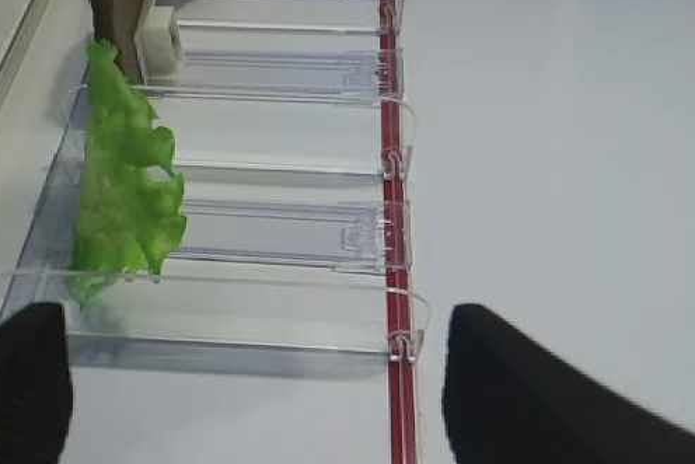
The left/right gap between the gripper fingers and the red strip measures 59 mm right.
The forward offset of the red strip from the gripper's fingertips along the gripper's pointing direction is 124 mm.
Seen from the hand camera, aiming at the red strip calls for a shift down.
